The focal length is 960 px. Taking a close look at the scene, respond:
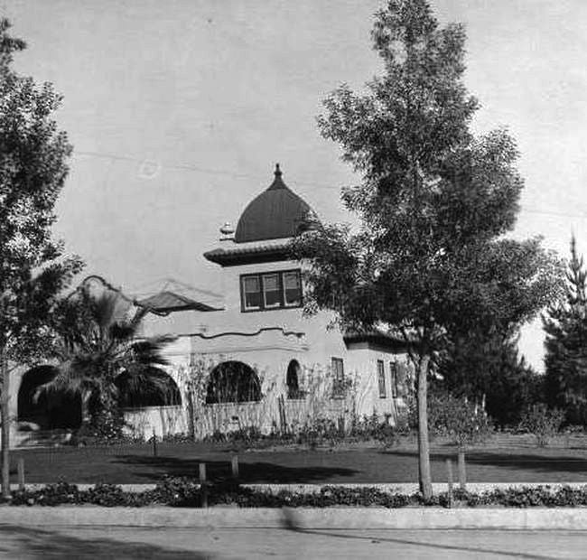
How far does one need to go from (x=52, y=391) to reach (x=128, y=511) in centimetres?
1827

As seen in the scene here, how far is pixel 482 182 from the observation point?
13.3 metres

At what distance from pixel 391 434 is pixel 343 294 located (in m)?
14.6

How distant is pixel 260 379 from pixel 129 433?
4.62m

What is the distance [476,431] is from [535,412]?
243cm

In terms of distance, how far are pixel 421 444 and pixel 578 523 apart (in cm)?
238

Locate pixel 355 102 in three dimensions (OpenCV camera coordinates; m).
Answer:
(0.89, -2.55, 13.86)

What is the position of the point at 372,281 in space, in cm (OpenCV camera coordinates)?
(112, 2, 1372)

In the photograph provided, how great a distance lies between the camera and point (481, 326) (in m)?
13.8

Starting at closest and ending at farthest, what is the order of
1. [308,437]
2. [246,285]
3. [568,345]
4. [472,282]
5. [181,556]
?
[181,556] < [472,282] < [308,437] < [246,285] < [568,345]

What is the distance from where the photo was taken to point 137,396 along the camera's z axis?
33.7 metres

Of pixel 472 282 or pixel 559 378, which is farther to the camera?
pixel 559 378

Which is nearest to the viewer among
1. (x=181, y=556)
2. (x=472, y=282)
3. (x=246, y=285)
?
(x=181, y=556)

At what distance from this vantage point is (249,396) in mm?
32344

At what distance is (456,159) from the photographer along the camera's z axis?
13469mm

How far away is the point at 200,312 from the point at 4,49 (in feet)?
71.5

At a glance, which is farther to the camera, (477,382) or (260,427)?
(477,382)

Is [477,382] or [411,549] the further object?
[477,382]

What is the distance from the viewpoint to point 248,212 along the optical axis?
1492 inches

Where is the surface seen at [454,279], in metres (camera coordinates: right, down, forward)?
(2.19, -0.01, 13.09)

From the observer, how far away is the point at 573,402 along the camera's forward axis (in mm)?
41312

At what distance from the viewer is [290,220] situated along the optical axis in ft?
120

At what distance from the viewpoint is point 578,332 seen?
4334cm
